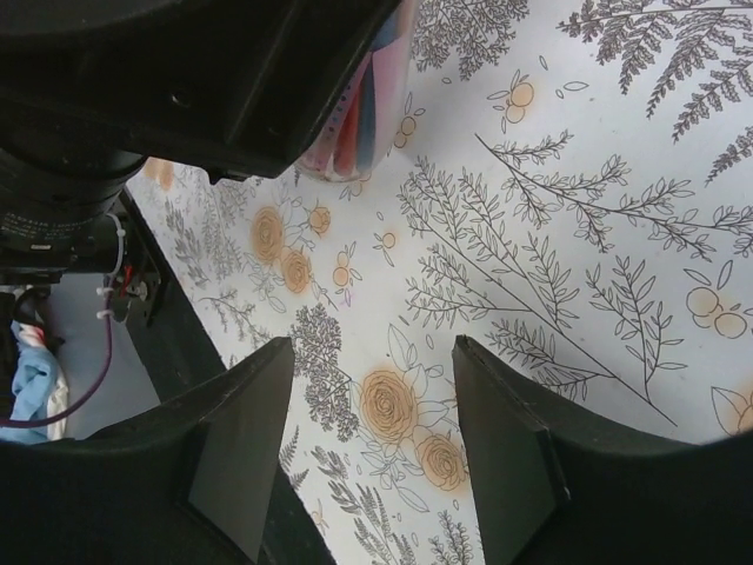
Please report the distance between the fingertips and the floral table cover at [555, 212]. 3.7 inches
